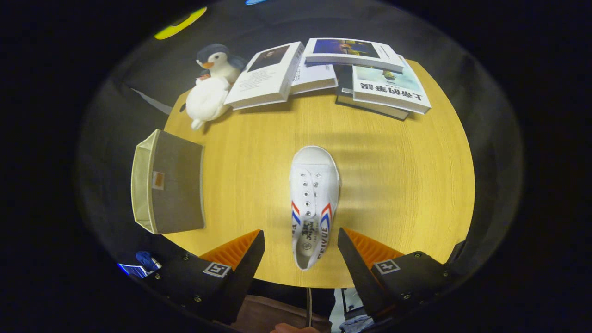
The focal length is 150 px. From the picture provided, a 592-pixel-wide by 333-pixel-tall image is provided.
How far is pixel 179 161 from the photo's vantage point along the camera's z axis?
0.930ft

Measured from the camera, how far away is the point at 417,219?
0.736 feet

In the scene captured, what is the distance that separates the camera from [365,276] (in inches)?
2.72

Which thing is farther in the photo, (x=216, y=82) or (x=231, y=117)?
(x=231, y=117)

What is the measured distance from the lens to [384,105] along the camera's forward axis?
0.247 m

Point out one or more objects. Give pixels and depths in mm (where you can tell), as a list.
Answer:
- white canvas shoe [313,203]: 232 mm
- white plush toy [206,101]: 296 mm
- grey fabric storage box [169,188]
- round wooden table [393,175]: 256 mm
- plush penguin [217,62]

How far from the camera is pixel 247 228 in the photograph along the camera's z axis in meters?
0.299

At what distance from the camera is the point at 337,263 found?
9.56 inches

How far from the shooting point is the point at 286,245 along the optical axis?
0.274 meters

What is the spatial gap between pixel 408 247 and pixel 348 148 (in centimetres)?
27.3

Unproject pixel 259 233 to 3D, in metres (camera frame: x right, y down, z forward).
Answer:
(-0.041, 0.070, 0.138)

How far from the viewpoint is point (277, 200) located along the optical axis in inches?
11.70

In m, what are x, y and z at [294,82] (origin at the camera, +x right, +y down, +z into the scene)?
(-0.012, -0.230, 0.281)

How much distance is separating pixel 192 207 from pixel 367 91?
491mm

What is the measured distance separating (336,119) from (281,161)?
0.526 feet

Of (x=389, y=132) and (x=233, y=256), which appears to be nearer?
(x=233, y=256)

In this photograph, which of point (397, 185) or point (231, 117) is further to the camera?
point (231, 117)

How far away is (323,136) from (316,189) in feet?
0.454
